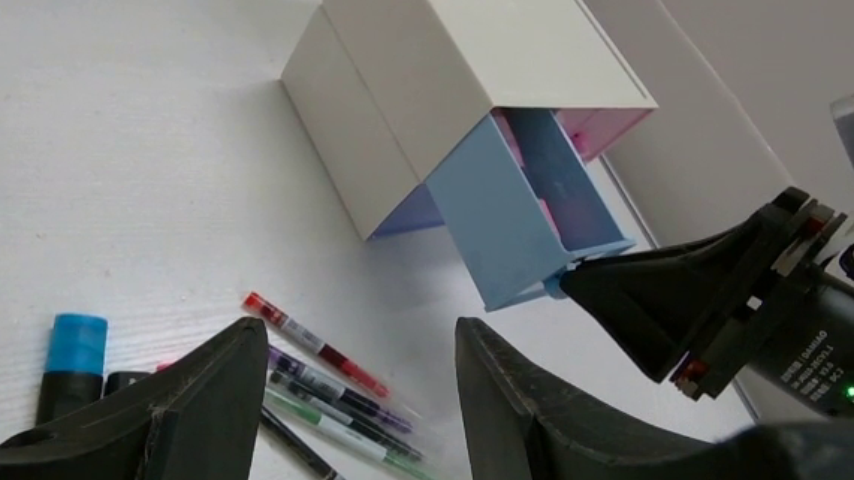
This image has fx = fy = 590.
Check the distance from my fingertips to the blue-capped marker at pixel (71, 385). No need to be exact.
8 in.
